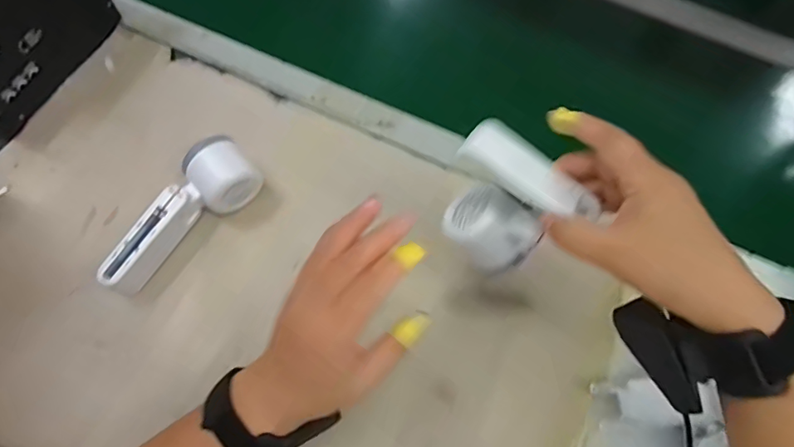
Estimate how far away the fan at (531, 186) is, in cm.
34.9
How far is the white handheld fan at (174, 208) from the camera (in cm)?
45.4
